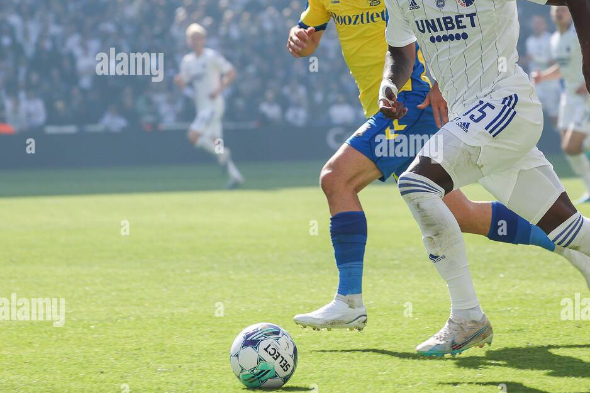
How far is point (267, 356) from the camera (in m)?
4.871
